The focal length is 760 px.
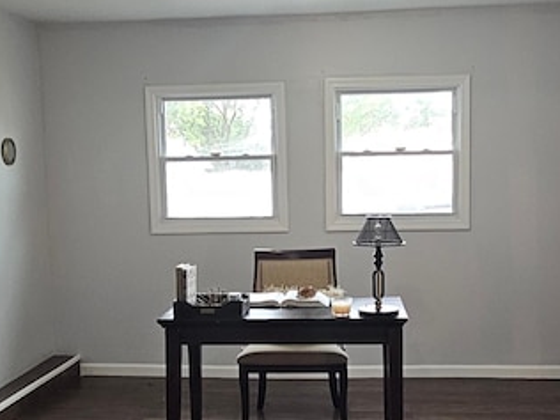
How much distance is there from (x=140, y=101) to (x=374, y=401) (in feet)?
8.19

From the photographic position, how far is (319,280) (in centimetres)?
434

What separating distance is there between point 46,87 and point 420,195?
2611 mm

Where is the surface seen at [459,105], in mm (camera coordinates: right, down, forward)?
(1164, -673, 4901)

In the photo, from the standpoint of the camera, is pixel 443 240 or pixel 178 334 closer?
pixel 178 334

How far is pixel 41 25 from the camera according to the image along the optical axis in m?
5.33

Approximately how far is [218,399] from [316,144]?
176cm

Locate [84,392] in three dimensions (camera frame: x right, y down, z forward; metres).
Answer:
(-1.26, 1.18, 4.99)

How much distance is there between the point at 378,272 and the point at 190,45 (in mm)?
2316

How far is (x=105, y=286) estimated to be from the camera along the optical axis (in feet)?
17.6

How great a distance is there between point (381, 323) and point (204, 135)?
7.61 feet

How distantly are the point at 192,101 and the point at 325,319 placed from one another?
7.64 ft

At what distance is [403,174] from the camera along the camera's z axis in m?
5.01

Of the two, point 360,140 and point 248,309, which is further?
point 360,140

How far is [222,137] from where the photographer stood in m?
5.21

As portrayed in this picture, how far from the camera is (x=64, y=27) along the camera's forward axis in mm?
5324

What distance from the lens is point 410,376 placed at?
5.01 m

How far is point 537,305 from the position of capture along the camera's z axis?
487 cm

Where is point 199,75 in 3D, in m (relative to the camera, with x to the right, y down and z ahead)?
(-0.52, -0.88, 5.17)

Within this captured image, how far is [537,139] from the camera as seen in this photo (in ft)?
15.9

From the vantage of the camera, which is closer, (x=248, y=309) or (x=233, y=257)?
(x=248, y=309)
